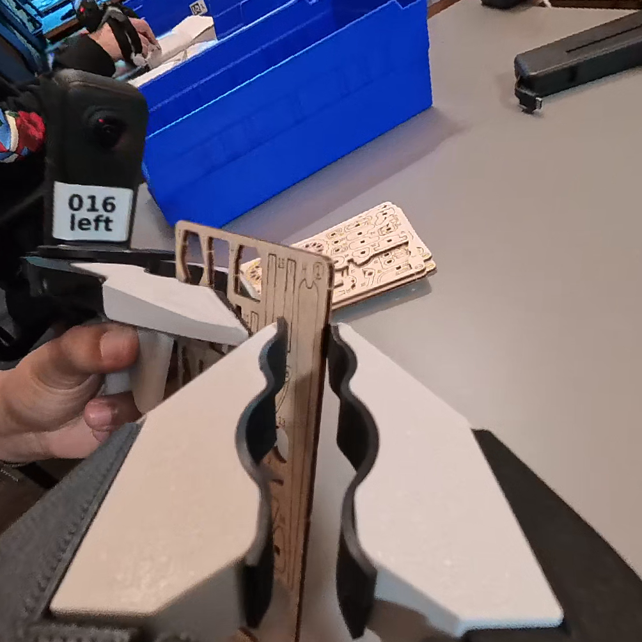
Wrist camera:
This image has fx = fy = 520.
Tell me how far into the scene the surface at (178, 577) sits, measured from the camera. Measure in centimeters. 6.4
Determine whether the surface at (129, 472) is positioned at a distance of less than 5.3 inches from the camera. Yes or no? yes
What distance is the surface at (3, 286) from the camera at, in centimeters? 106.2
